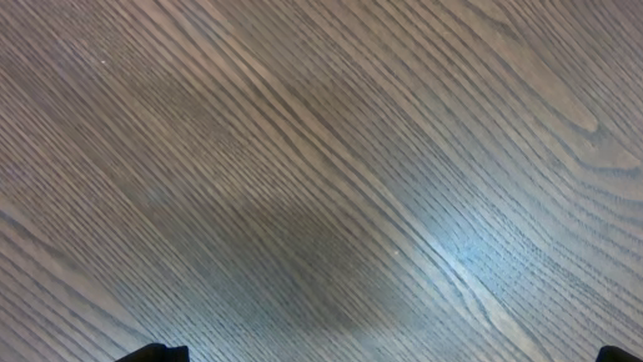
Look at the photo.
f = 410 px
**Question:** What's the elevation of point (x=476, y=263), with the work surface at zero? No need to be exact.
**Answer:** Its height is 0 centimetres.

